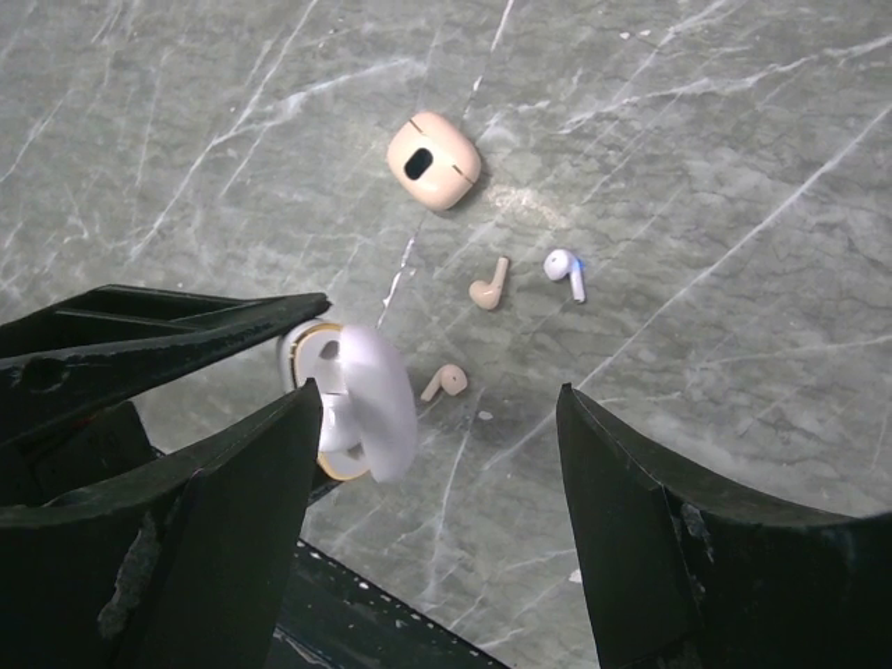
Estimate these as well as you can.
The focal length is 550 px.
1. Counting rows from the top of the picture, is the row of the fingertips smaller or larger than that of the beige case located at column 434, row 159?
Larger.
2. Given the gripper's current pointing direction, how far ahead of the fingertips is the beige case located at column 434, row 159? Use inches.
7.4 in forward.
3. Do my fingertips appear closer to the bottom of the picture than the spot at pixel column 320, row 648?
No.
